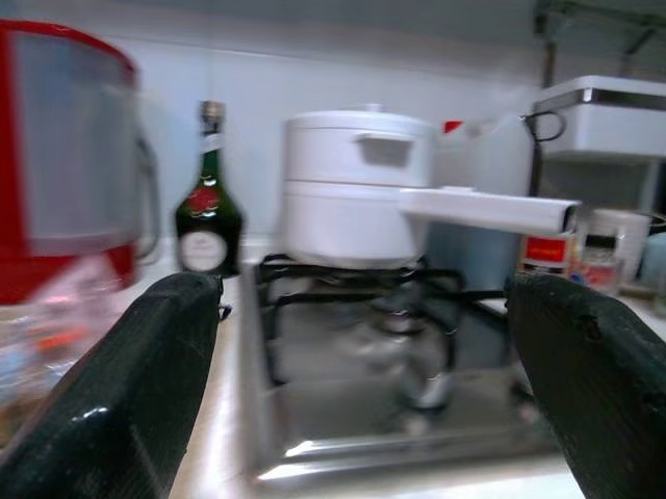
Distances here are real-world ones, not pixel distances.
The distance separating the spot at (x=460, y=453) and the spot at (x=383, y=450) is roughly four centimetres.
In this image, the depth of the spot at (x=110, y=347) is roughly six centimetres.
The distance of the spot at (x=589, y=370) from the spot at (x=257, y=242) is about sixty-two centimetres.
